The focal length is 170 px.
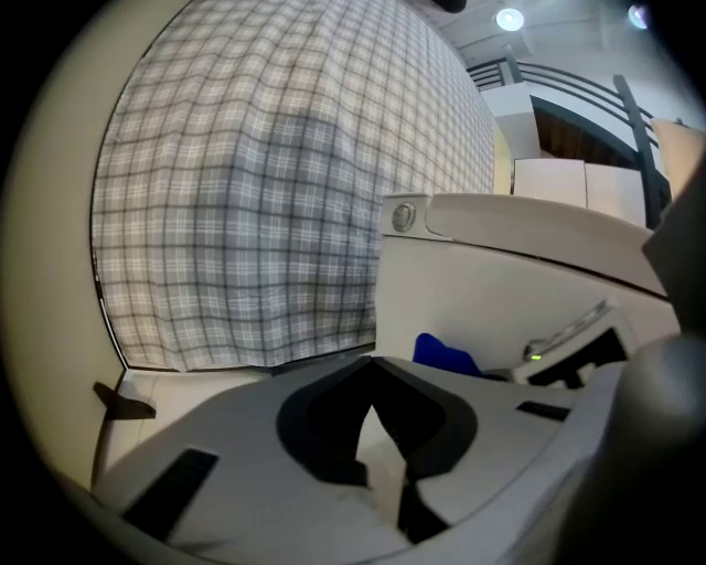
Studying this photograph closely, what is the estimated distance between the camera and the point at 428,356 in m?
0.176

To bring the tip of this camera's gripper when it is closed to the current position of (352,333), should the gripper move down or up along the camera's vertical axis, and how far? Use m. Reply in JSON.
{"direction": "down", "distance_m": 0.114}

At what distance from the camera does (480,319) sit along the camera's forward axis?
0.173m

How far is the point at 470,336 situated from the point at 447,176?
75.8cm

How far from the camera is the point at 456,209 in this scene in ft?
0.606

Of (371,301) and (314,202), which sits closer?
(314,202)

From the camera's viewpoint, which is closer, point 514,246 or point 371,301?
point 514,246

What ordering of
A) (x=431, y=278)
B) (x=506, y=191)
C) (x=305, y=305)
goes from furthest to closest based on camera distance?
1. (x=506, y=191)
2. (x=305, y=305)
3. (x=431, y=278)

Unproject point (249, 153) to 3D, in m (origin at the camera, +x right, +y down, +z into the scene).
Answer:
(-0.228, -0.259, 0.256)

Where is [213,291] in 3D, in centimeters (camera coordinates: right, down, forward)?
(-30.5, 2.5, 27.8)

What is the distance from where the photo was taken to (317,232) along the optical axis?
37.6 centimetres

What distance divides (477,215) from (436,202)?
0.061 m

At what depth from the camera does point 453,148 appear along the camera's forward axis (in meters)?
0.636

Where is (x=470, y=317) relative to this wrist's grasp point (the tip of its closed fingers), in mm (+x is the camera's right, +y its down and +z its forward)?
(128, -7, 73)

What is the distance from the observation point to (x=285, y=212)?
335 millimetres

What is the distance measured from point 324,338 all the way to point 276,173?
1.417ft

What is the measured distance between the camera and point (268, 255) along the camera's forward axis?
1.099 feet

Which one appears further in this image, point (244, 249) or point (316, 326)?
point (316, 326)

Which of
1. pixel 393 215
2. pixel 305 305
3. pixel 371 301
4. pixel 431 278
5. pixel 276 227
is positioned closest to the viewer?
pixel 431 278

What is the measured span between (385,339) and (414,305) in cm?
11.0

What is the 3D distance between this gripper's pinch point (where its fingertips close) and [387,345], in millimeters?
227

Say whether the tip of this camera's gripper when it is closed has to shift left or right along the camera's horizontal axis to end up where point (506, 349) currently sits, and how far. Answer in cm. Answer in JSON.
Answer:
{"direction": "right", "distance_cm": 16.2}

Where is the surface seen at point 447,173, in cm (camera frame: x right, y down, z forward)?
(39.2, -48.5, 63.6)

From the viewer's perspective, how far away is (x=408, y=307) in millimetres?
266

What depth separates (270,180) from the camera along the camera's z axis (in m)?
0.300

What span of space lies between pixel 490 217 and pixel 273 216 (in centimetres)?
38.4

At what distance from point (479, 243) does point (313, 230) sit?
329mm
